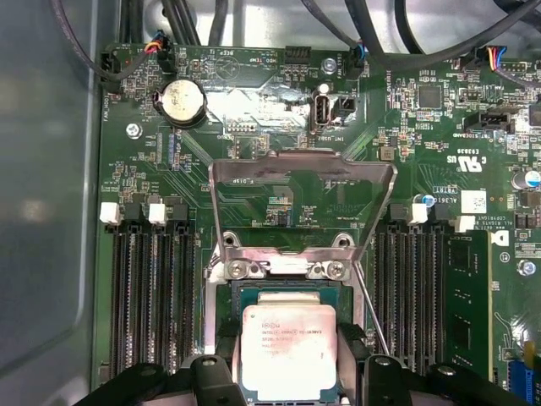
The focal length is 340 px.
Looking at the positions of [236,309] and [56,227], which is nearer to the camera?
[56,227]

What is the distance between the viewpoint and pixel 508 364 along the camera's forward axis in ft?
0.540

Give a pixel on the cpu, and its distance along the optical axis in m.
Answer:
(290, 352), 0.151 m

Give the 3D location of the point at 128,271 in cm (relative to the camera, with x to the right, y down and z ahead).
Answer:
(-6.6, 3.0, 15.6)

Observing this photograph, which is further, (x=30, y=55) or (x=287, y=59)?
(x=287, y=59)

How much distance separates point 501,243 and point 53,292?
0.206 metres

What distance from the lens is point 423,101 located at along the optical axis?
0.554ft

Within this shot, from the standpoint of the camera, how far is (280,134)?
165 mm

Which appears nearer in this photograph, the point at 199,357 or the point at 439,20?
the point at 199,357

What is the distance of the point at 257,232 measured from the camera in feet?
0.533

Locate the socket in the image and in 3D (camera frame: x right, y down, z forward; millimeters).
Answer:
(236, 298), at (-15, 42, 157)

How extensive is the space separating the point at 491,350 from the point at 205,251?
127 millimetres

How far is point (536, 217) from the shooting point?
0.549 ft

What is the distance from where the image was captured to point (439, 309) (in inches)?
6.32

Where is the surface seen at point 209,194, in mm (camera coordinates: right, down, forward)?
(-29, -6, 162)

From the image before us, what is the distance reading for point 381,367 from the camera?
10.6cm

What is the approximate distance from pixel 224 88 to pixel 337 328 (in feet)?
0.414

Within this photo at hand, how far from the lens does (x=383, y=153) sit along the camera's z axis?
0.165 meters

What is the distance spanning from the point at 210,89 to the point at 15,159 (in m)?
0.089
